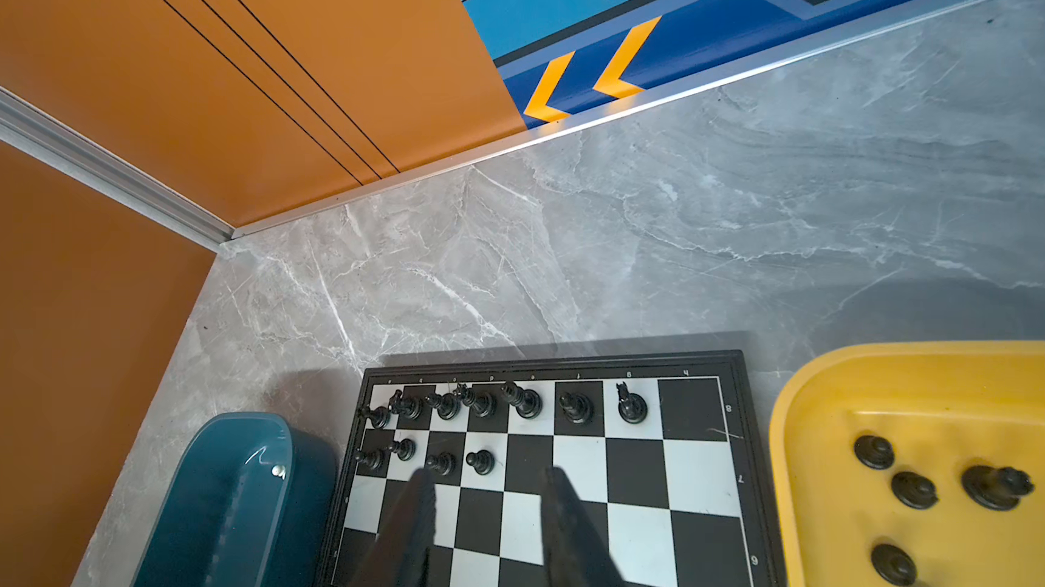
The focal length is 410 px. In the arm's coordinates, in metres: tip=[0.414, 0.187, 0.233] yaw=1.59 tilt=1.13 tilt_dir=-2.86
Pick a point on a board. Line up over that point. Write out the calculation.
Board: pixel (667, 476)
Where the gripper would land: (644, 522)
Offset right in the image ≈ 0.017 m
Offset up in the image ≈ 0.021 m
Image right, in the arm's axes = (cos(yaw), sin(yaw)) = (cos(1.59), sin(1.59)) = (-0.019, 1.000)
Image up, in the arm's axes = (-sin(yaw), cos(yaw)) = (-1.000, -0.019)
Move = offset right × image right + offset up × image up = 0.017 × (-0.019, 1.000) + 0.021 × (-1.000, -0.019) = (-0.021, 0.017) m
Goal = tip + move = (0.414, 0.187) + (-0.021, 0.017) = (0.393, 0.204) m
Distance to move = √((-0.021)² + 0.017²) = 0.027 m
Already lined up (within 0.02 m)? 0.027 ≥ 0.02, so no
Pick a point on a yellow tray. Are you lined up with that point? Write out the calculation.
Yellow tray: pixel (967, 403)
Where the gripper would land: (644, 522)
Offset right in the image ≈ 0.164 m
Offset up in the image ≈ 0.042 m
Image right, in the arm's axes = (cos(yaw), sin(yaw)) = (cos(1.59), sin(1.59)) = (-0.019, 1.000)
Image up, in the arm's axes = (-sin(yaw), cos(yaw)) = (-1.000, -0.019)
Move = offset right × image right + offset up × image up = 0.164 × (-0.019, 1.000) + 0.042 × (-1.000, -0.019) = (-0.045, 0.163) m
Goal = tip + move = (0.414, 0.187) + (-0.045, 0.163) = (0.369, 0.350) m
Distance to move = √((-0.045)² + 0.163²) = 0.169 m
Lined up (within 0.02 m)? 0.169 ≥ 0.02, so no
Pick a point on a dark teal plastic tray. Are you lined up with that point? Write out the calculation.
Dark teal plastic tray: pixel (229, 558)
Where the gripper would land: (644, 522)
Offset right in the image ≈ -0.395 m
Offset up in the image ≈ -0.015 m
Image right, in the arm's axes = (cos(yaw), sin(yaw)) = (cos(1.59), sin(1.59)) = (-0.019, 1.000)
Image up, in the arm's axes = (-sin(yaw), cos(yaw)) = (-1.000, -0.019)
Move = offset right × image right + offset up × image up = -0.395 × (-0.019, 1.000) + (-0.015) × (-1.000, -0.019) = (0.023, -0.395) m
Goal = tip + move = (0.414, 0.187) + (0.023, -0.395) = (0.437, -0.208) m
Distance to move = √(0.023² + (-0.395)²) = 0.396 m
Lined up (within 0.02 m)? 0.396 ≥ 0.02, so no
